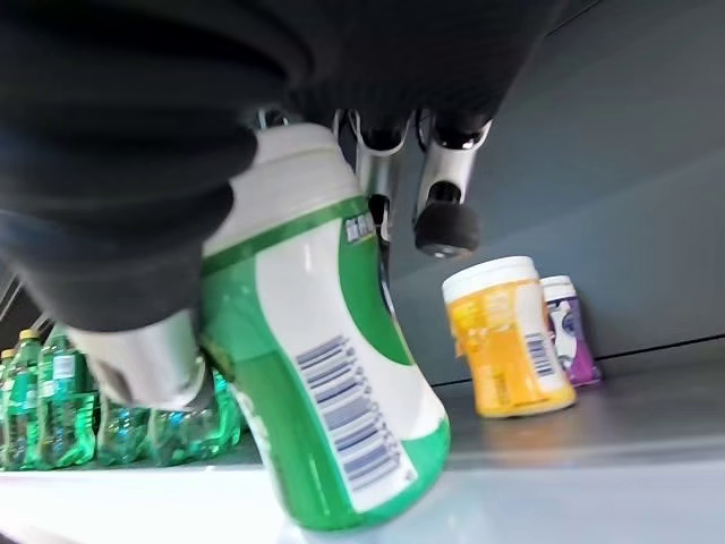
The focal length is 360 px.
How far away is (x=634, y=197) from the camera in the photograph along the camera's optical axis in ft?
1.015

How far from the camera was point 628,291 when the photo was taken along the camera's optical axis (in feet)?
1.002

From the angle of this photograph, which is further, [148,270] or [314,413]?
[314,413]

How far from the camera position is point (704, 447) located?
0.250 ft

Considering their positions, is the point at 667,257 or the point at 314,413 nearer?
the point at 314,413

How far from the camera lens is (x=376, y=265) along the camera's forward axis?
8.6 centimetres

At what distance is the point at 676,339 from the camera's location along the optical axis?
283mm

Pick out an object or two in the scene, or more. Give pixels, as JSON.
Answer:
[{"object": "orange tub", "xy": [504, 334]}]

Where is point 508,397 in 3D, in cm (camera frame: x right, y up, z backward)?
(8.9, -5.9, -19.7)

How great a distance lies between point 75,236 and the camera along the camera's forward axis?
50mm

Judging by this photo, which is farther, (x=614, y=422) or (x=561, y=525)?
(x=614, y=422)

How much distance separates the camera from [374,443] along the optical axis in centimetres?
8.1

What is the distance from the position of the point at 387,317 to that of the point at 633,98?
0.378 meters

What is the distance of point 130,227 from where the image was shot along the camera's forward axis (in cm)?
5.3

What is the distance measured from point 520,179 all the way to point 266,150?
365mm

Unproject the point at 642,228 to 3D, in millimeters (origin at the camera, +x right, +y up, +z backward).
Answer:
(252, 52, -304)

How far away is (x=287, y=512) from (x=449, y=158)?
0.107m

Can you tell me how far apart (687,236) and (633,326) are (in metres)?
0.082
